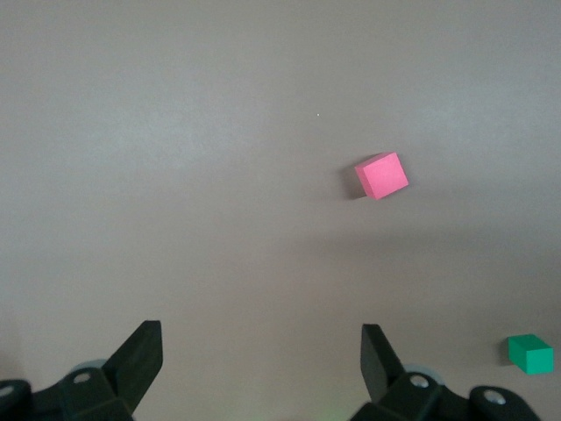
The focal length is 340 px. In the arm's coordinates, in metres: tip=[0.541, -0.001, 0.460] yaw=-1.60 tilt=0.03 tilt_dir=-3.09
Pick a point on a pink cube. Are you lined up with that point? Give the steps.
Pink cube: at (382, 175)
Spot straight below the gripper: (277, 217)
Offset right in the picture ≈ 0.176 m
Offset up in the picture ≈ 0.074 m
Picture right, in the arm's axes = (cos(yaw), sin(yaw)) = (cos(-1.60), sin(-1.60)) = (-0.029, -1.000)
Picture up, in the arm's axes = (-sin(yaw), cos(yaw)) = (1.000, -0.029)
Move = offset right × picture right + offset up × picture up = 0.176 × (-0.029, -1.000) + 0.074 × (1.000, -0.029) = (0.069, -0.178) m
New position = tip + move = (0.541, -0.001) + (0.069, -0.178) = (0.610, -0.179) m
Distance to move = √(0.069² + (-0.178)²) = 0.191 m
Lined up (within 0.02 m)? 0.191 ≥ 0.02, so no
